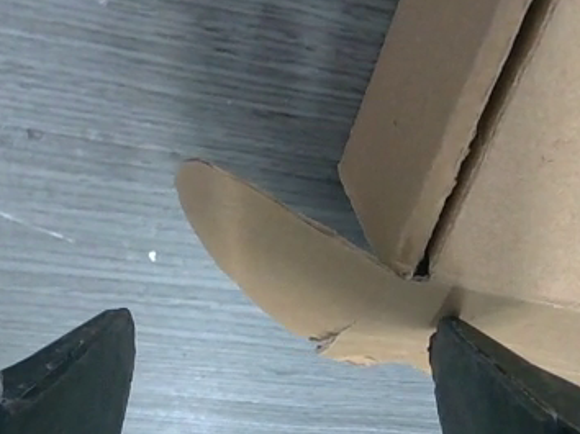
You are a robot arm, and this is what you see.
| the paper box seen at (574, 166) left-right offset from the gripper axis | right 5.6 cm |
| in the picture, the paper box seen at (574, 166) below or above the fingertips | above |
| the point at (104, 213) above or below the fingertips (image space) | above |
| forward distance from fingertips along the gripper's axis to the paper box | 0.6 cm |
